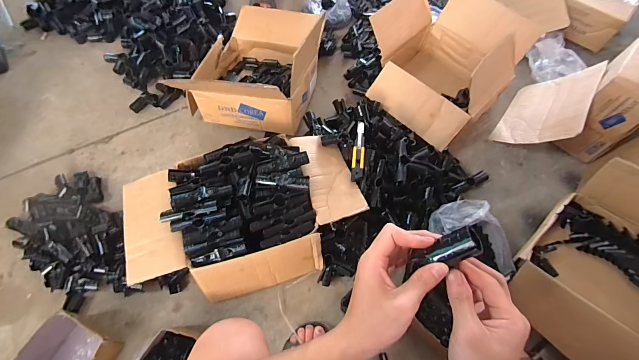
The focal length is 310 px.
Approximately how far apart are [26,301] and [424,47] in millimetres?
1449

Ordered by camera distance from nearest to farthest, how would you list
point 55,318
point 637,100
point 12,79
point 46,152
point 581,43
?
point 55,318 < point 637,100 < point 46,152 < point 12,79 < point 581,43

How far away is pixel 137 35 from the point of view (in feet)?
3.58

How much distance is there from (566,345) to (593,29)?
1.26 m

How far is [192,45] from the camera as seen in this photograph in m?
1.11

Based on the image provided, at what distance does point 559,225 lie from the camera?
809 millimetres

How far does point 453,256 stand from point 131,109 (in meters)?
1.13

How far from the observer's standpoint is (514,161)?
1.02 m

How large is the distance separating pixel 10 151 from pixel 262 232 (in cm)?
84.8

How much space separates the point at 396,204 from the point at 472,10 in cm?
74.1

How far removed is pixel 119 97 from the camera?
1.09m

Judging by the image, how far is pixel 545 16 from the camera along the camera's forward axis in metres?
1.23

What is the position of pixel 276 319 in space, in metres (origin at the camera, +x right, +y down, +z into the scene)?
(-0.107, 0.348, 0.783)

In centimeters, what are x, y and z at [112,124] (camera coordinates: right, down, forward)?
(-69.0, -18.6, 104.4)

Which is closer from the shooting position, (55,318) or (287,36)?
(55,318)

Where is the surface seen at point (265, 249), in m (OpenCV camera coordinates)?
(-0.126, 0.163, 0.731)

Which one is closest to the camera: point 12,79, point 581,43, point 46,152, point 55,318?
point 55,318

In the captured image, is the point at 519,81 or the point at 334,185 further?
the point at 519,81

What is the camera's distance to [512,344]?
29.3 cm

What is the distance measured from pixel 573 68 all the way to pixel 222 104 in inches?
50.74

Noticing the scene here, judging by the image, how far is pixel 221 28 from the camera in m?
1.24

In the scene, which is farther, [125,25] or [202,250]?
[125,25]

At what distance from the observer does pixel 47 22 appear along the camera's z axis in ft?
3.96
